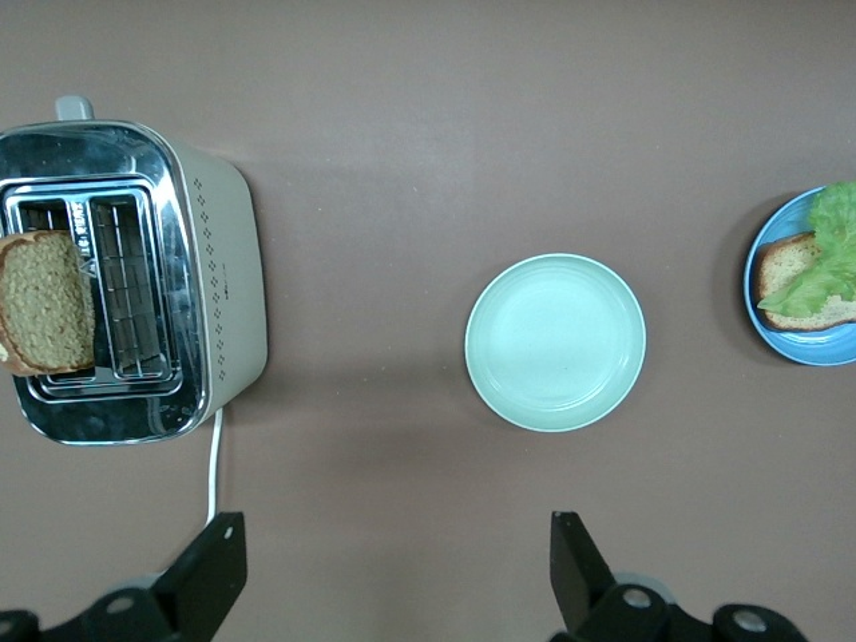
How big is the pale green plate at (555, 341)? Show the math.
Real span ≈ 20.0 cm
Edges: (490, 407), (620, 278)
Apparent span = √((620 - 490)² + (407 - 278)²) = 183 px
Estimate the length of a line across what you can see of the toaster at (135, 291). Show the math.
Real span ≈ 24.5 cm
Edges: (120, 120), (149, 441)
Apparent span = √((149 - 120)² + (441 - 120)²) = 322 px
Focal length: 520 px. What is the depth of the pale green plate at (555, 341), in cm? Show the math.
Depth = focal length × real span / apparent span = 520 × 20.0 / 183 = 56.8 cm
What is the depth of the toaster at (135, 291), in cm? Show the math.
Depth = focal length × real span / apparent span = 520 × 24.5 / 322 = 39.6 cm
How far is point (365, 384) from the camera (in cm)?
59.2
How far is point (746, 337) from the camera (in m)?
0.590
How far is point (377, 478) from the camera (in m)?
0.607
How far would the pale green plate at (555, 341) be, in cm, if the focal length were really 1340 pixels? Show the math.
Depth = focal length × real span / apparent span = 1340 × 20.0 / 183 = 146.4 cm
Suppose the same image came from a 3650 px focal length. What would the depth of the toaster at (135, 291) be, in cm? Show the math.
Depth = focal length × real span / apparent span = 3650 × 24.5 / 322 = 277.7 cm
